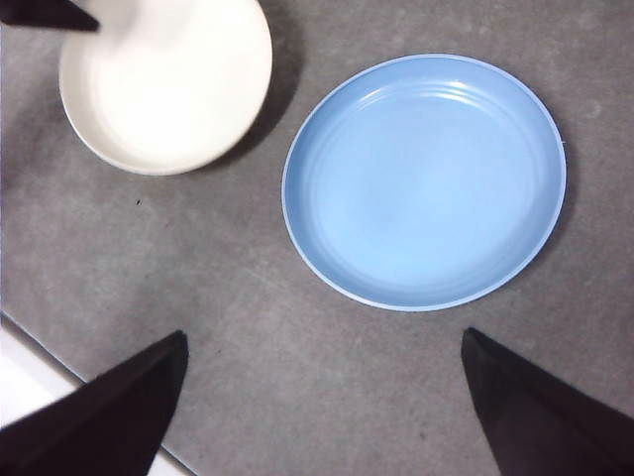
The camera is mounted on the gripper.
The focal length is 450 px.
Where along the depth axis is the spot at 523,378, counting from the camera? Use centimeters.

9.3 centimeters

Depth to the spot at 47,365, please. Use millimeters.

391 millimeters

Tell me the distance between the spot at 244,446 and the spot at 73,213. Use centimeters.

28.0 centimeters

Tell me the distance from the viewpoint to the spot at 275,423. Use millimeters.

320 millimeters

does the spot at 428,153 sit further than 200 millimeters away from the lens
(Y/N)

Y

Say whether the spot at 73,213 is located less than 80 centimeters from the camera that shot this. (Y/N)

Y

